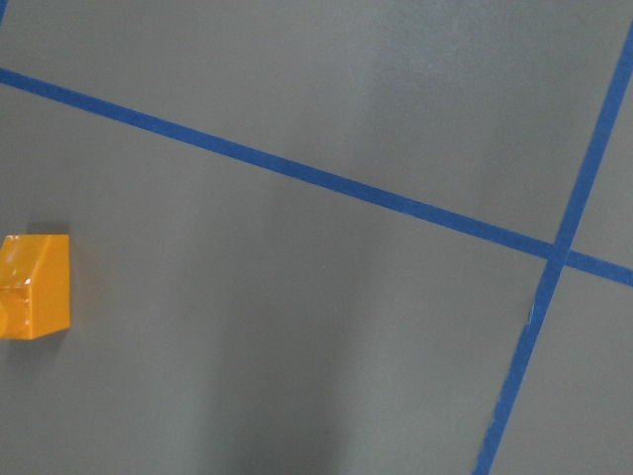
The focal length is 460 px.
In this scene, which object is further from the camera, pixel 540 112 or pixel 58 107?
pixel 58 107

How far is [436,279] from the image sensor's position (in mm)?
286

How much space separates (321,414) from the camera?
0.968ft

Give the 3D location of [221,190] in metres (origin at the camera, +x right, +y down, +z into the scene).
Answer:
(-0.063, -0.030, 0.298)

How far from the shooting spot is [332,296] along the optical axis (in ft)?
0.960

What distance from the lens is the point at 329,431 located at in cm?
29.5

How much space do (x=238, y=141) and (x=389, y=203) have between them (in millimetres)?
105

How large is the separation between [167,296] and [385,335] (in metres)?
0.145

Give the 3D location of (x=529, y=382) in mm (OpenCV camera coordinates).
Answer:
(131, 90, 282)

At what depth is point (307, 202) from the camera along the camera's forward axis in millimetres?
293

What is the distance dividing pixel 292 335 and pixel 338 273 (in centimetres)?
5.1

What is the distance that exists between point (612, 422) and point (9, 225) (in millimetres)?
412

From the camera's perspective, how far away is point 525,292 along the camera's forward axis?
281 mm

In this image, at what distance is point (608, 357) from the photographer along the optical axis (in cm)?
27.7

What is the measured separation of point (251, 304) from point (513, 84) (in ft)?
0.700

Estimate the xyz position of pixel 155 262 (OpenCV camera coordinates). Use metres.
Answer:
(-0.107, 0.018, 0.304)

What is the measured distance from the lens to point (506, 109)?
0.918ft

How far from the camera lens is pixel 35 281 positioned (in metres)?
0.279

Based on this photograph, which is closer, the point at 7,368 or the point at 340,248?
the point at 340,248

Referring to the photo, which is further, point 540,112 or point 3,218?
point 3,218

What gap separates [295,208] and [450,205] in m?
0.097
